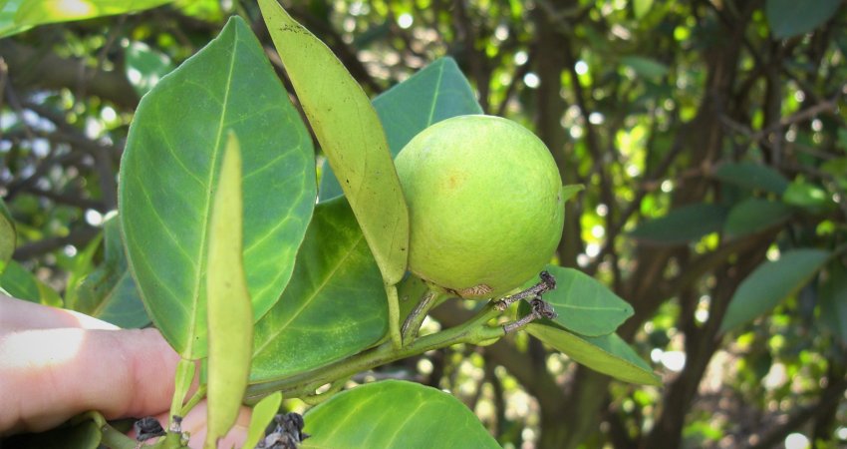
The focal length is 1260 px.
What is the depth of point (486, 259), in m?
0.271
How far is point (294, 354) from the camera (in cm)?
29.3
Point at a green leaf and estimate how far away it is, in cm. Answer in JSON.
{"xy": [193, 173], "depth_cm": 28.9}
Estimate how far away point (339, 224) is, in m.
0.303
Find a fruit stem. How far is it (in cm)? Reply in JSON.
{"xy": [381, 357], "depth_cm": 29.0}
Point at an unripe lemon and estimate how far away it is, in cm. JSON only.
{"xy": [480, 206], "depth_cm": 26.7}
